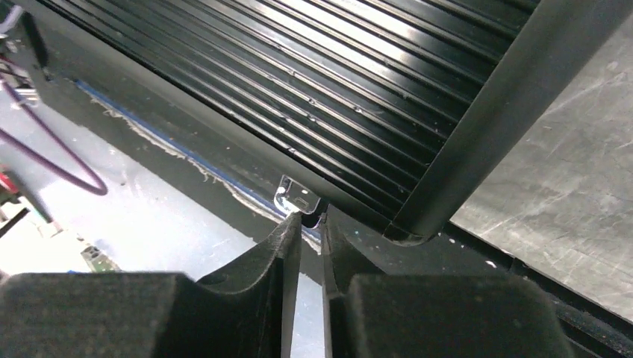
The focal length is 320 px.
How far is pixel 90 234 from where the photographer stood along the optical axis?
600 millimetres

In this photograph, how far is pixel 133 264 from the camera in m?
0.552

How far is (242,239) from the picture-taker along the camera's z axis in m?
0.289

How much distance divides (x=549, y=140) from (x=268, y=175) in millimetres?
161

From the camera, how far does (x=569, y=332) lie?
0.529 feet

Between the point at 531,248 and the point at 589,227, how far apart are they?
0.026 metres

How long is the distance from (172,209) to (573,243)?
0.329 metres

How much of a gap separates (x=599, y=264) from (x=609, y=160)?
0.052 m

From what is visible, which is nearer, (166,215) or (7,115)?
(166,215)

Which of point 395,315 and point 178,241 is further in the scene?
point 178,241

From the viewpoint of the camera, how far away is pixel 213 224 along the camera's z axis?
303 millimetres

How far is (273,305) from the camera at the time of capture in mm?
61

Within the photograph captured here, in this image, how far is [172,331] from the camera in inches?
1.20

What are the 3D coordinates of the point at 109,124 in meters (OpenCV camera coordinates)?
(-0.200, -0.049, 0.301)

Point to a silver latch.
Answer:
(297, 195)

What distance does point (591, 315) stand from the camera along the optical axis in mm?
155

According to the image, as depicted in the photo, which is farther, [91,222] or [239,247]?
[91,222]

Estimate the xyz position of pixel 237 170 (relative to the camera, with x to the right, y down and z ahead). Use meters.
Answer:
(-0.062, -0.005, 0.239)
